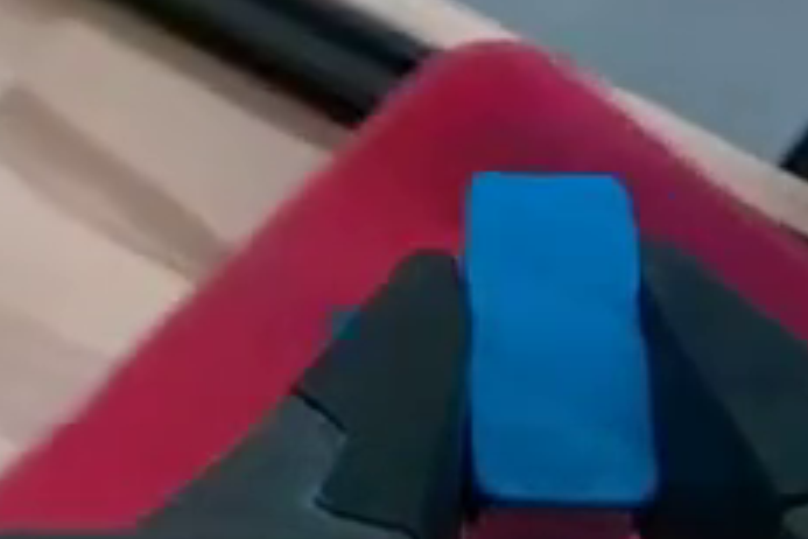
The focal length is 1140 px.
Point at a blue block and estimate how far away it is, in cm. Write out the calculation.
Pixel: (554, 376)
Edge pixels: (550, 176), (565, 502)
Span in the image = √((565 - 550)² + (502 - 176)²) = 326 px
Physical span ≈ 2.8 cm
Distance from the camera = focal length · physical span / span in the image = 1140 · 2.8 / 326 = 9.8 cm
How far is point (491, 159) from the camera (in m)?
0.20
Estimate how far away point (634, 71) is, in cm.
135.9
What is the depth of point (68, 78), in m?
0.27
